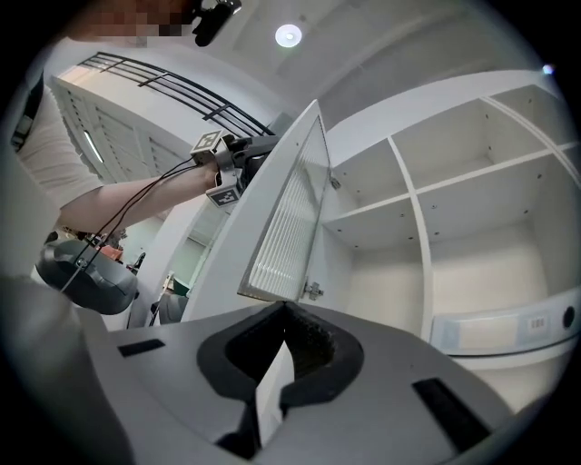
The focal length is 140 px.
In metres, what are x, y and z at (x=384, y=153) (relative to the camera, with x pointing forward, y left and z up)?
(0.436, -0.379, 0.319)

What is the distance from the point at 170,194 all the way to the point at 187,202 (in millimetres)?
1151

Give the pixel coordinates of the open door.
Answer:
[289,217]

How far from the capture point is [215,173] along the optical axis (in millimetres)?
233

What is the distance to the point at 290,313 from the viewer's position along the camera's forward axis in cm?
9.5

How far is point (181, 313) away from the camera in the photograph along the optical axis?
19.63 inches

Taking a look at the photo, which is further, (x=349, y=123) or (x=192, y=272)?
(x=192, y=272)

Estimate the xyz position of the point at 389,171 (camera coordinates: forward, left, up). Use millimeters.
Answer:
(489, -437, 269)

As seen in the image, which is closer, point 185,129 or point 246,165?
point 246,165

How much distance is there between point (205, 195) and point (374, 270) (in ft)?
4.759

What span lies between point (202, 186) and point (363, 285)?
0.577m

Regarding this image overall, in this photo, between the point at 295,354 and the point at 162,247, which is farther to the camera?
the point at 162,247

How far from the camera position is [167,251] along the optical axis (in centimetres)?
93.5

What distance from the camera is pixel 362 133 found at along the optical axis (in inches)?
39.80

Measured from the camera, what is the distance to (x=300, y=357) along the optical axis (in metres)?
0.084

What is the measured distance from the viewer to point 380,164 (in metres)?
0.484

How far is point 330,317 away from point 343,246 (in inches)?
18.10

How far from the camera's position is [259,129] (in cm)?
208.3
